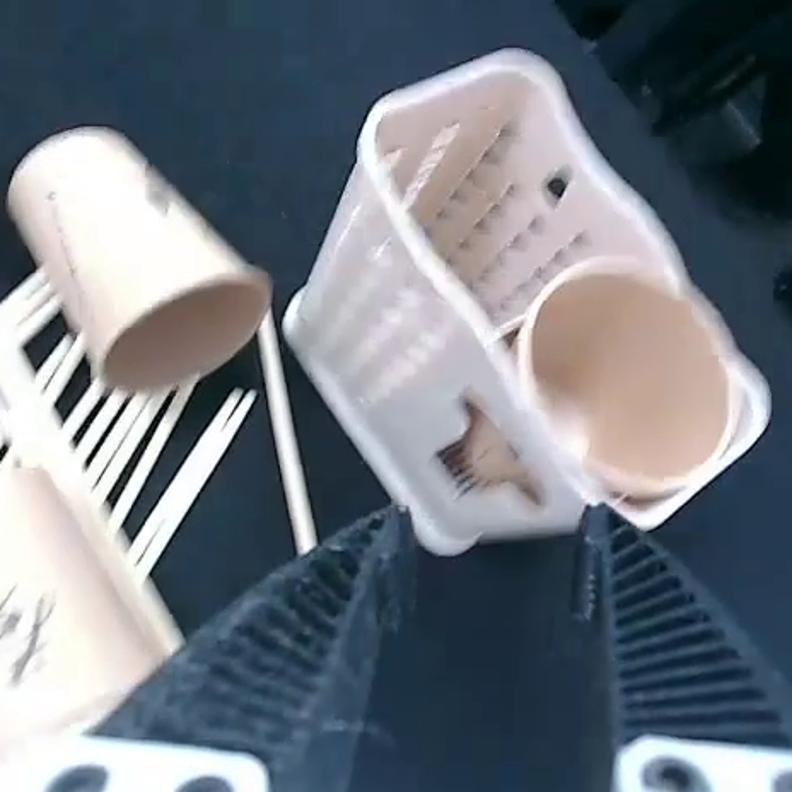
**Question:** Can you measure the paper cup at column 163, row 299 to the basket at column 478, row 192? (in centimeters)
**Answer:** They're about 13.2 cm apart.

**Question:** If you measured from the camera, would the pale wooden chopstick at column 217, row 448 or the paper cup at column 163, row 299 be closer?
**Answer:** Pretty sure it's the paper cup.

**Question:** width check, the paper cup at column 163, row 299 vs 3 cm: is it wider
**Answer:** yep

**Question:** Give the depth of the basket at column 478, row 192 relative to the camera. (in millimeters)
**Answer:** Roughly 321 mm from the viewpoint.

